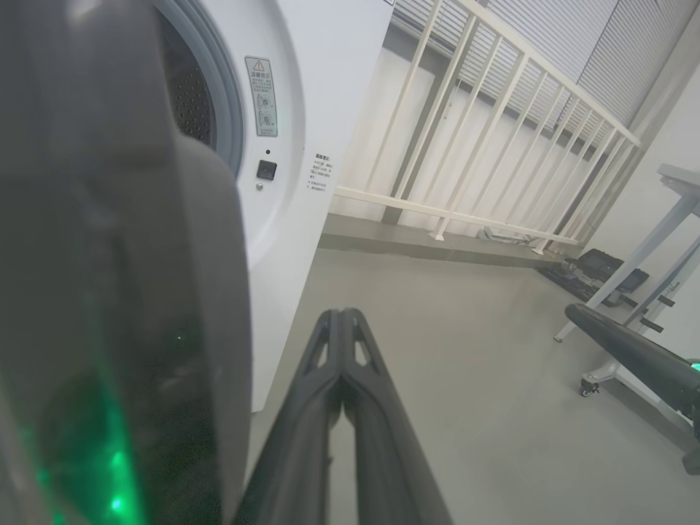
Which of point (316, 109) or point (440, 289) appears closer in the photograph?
point (316, 109)

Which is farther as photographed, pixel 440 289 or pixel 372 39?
pixel 440 289

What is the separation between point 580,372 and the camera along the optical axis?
47.85 inches

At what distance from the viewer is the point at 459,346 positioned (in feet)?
3.700

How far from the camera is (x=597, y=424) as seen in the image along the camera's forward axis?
99.0cm

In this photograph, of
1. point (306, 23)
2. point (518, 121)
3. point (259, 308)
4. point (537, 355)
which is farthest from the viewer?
point (518, 121)

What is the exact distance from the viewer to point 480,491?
0.694 m

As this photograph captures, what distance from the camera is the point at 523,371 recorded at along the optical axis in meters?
1.110

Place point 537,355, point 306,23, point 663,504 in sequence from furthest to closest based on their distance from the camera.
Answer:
point 537,355
point 663,504
point 306,23

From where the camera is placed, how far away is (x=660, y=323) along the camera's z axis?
1055mm

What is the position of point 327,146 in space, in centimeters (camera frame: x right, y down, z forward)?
(-2.8, -14.0, 43.4)

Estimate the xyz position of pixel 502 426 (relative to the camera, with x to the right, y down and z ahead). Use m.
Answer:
(0.360, 0.388, 0.871)

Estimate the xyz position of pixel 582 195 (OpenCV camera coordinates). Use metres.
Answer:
(1.278, -0.373, 1.981)

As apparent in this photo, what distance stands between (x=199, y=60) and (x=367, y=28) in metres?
0.178

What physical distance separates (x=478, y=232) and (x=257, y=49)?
1687mm

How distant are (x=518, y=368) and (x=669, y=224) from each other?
0.671 meters

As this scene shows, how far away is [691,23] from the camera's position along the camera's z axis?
1.646 metres

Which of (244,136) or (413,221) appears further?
(413,221)

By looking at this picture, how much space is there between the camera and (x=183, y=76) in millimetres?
340

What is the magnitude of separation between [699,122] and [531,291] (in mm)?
1235

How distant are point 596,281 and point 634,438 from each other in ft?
3.922

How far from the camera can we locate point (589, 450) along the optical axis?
0.890m

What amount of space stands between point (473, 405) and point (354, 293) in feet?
1.655
